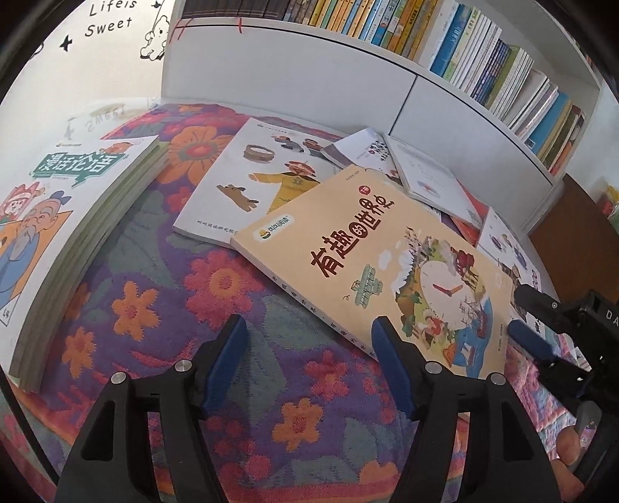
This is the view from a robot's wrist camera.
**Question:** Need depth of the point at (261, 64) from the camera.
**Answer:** ~32.4 centimetres

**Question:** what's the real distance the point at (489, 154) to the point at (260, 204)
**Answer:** ~51.3 centimetres

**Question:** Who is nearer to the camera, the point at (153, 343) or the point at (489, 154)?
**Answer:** the point at (153, 343)

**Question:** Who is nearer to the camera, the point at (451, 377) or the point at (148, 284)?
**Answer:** the point at (451, 377)

